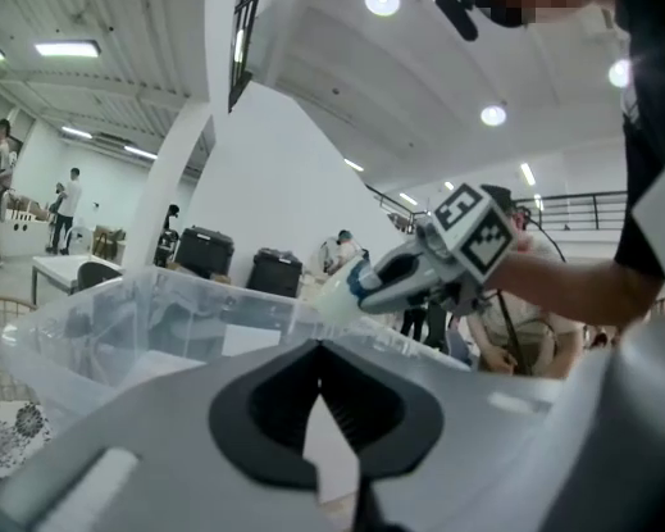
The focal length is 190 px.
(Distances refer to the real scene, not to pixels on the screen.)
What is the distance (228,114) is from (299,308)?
3.245 metres

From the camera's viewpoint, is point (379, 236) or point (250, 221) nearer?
point (250, 221)

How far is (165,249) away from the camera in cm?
243.1

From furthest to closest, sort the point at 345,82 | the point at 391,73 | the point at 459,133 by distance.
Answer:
the point at 459,133 → the point at 345,82 → the point at 391,73

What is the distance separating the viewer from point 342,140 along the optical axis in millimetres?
6425

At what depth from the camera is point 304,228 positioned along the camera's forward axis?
10.197 feet

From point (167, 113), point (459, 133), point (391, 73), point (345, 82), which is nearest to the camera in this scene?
point (167, 113)

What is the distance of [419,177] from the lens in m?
7.448

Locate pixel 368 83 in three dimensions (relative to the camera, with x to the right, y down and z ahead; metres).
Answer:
(1.088, -4.855, 3.887)

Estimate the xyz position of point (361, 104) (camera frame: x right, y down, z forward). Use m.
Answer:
(0.989, -4.811, 4.648)

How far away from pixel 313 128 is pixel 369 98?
3.130m

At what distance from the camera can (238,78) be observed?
2108 mm

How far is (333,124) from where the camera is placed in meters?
5.741

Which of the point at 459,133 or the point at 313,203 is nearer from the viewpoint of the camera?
the point at 313,203

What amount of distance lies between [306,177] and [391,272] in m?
3.152

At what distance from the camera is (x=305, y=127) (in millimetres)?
2859

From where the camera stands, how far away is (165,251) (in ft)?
8.055

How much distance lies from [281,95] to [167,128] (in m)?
2.207

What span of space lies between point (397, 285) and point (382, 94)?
631.4 cm

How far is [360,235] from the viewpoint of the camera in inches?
148.60

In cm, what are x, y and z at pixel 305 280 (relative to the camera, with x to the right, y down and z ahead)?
(-43.5, 23.2, 311.4)

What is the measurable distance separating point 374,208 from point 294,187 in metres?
1.820

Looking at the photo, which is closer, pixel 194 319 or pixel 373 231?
pixel 194 319
